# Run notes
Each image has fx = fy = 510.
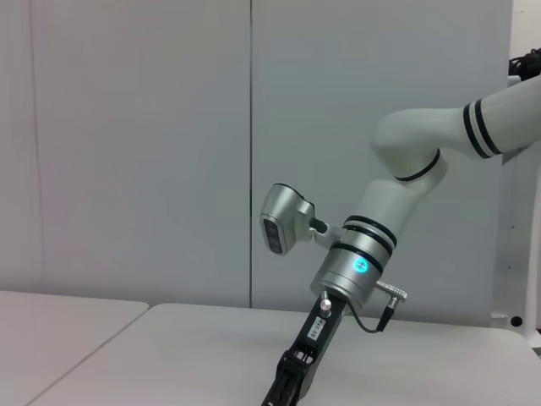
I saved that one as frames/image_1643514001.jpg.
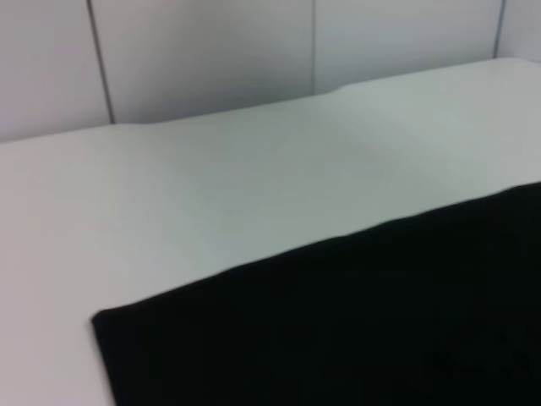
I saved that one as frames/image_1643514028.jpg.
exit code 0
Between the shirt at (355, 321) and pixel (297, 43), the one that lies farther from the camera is pixel (297, 43).
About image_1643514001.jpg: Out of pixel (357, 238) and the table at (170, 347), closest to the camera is pixel (357, 238).
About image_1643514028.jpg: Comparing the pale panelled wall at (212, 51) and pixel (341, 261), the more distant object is the pale panelled wall at (212, 51).
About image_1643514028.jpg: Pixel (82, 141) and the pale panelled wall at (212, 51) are 22.7 cm apart.
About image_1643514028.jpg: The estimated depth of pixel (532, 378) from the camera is 32.8 cm.
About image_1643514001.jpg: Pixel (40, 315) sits 79.8 cm from the camera.
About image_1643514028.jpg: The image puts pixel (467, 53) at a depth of 95.8 cm.
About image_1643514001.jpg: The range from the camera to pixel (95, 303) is 85.8 cm.
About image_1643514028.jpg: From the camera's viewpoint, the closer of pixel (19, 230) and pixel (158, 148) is pixel (19, 230).
